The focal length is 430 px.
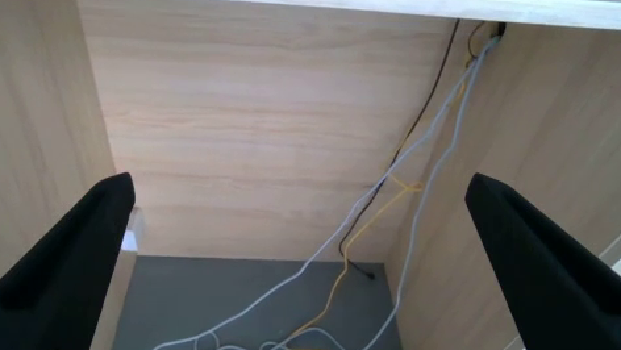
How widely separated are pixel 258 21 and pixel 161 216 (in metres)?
0.573

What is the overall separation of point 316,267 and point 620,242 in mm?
813

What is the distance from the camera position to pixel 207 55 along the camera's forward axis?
0.847 meters

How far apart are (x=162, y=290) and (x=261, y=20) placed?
0.754m

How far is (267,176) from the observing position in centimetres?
106.8

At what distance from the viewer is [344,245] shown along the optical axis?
4.091 feet

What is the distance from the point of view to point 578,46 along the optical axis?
0.665 m

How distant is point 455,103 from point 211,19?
0.515 m

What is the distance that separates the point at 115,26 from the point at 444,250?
0.797 meters

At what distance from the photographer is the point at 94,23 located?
0.779 meters

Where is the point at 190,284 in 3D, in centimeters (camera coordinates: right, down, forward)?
(-33.0, 30.9, 118.6)

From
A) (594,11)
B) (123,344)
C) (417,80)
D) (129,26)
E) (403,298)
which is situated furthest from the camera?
(403,298)

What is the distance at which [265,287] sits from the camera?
121.0cm

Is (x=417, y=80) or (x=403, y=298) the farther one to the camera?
(x=403, y=298)

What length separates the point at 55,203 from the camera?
26.94 inches

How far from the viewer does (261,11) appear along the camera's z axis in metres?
0.811

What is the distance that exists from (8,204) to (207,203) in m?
0.579

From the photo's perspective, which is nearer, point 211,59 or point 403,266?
point 211,59

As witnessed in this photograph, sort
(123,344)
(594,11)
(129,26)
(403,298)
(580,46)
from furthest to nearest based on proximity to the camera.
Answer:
1. (403,298)
2. (123,344)
3. (129,26)
4. (580,46)
5. (594,11)

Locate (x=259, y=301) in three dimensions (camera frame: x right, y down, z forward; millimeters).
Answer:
(-135, 352, 1178)

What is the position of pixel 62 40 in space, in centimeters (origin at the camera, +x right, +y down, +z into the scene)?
(-39.9, -21.7, 70.1)

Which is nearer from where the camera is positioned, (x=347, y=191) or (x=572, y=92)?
(x=572, y=92)

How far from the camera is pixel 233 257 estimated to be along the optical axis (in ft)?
4.140
